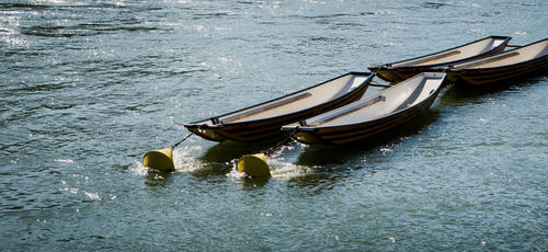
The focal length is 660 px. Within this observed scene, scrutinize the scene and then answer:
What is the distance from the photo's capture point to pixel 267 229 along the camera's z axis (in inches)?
337

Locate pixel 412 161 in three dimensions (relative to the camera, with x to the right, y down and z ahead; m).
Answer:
(2.31, 0.59, 10.92)

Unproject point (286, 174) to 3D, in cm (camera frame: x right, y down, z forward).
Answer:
(20, 77, 1037)

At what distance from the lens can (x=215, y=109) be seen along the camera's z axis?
45.5ft

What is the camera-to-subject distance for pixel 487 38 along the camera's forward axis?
61.4 ft

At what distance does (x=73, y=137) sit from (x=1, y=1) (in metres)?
19.1

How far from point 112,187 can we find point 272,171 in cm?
248

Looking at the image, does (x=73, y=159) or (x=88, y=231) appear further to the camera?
(x=73, y=159)

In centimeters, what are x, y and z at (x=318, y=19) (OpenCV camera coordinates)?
(171, -412, 2527)

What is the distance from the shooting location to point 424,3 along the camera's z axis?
93.0ft

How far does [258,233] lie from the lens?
844 cm

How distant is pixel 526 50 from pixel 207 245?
509 inches

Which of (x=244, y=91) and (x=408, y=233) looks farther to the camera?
(x=244, y=91)

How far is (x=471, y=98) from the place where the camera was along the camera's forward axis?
1479 centimetres

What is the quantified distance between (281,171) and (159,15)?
1672 centimetres

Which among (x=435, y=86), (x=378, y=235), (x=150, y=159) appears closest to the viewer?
(x=378, y=235)

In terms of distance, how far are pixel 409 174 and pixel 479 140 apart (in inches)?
88.7

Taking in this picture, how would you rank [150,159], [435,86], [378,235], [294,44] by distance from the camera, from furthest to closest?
[294,44], [435,86], [150,159], [378,235]

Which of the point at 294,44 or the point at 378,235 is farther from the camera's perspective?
the point at 294,44

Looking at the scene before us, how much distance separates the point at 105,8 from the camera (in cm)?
2749

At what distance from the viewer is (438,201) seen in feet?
30.5

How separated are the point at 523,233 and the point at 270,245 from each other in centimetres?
321

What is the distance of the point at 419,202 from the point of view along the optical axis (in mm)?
9300
